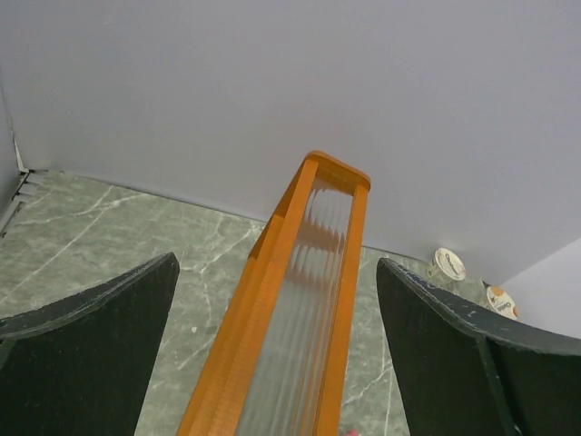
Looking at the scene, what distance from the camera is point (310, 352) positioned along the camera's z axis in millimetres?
346

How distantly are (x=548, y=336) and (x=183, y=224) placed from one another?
707 millimetres

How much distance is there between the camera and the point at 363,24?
49.5cm

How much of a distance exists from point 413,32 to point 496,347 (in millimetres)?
547

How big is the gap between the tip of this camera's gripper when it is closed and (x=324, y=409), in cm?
22.1

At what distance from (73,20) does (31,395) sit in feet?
1.857

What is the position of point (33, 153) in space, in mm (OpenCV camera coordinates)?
(-472, -122, 648)

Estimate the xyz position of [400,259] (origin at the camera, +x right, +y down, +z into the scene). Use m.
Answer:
(0.290, 0.102, 0.925)

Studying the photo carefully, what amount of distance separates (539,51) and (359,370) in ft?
2.005

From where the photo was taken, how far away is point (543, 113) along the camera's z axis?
1.982 ft

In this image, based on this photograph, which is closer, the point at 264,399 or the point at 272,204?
the point at 264,399

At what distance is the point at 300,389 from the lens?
1.051 ft

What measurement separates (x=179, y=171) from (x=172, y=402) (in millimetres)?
413

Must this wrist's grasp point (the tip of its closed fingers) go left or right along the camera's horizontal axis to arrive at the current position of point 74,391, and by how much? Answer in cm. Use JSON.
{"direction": "left", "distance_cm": 4.3}

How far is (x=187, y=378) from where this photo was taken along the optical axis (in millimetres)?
552

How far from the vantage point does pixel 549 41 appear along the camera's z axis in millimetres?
515

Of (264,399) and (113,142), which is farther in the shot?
(113,142)

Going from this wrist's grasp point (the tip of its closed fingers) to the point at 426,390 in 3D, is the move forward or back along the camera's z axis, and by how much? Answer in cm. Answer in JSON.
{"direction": "back", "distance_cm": 5.5}

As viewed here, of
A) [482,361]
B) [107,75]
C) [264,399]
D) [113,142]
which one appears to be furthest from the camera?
[113,142]

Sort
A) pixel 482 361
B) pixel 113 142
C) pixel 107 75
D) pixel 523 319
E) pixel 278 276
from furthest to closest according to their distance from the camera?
pixel 523 319 → pixel 113 142 → pixel 107 75 → pixel 278 276 → pixel 482 361

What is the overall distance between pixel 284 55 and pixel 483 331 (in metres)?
0.528

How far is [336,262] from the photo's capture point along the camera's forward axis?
0.429 metres

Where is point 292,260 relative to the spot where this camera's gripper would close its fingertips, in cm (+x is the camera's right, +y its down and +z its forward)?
(1.0, 2.8, 25.7)

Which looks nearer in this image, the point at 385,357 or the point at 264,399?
the point at 264,399

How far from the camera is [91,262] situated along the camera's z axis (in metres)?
0.603

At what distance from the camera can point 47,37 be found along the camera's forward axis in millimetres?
492

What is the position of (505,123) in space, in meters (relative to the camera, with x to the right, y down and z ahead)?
(0.381, -0.171, 0.620)
